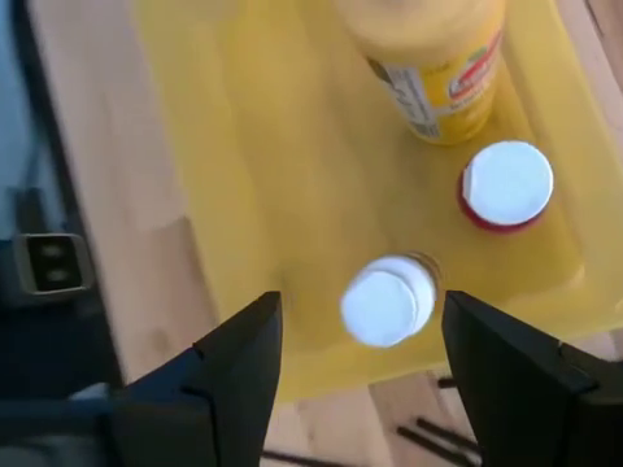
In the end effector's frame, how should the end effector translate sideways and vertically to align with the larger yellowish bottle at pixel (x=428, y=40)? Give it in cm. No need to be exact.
Right 2 cm, up 6 cm
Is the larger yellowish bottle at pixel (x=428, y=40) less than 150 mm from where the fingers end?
Yes
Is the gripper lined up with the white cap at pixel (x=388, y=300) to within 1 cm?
No
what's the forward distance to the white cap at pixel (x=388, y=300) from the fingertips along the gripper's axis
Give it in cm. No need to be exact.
Approximately 4 cm
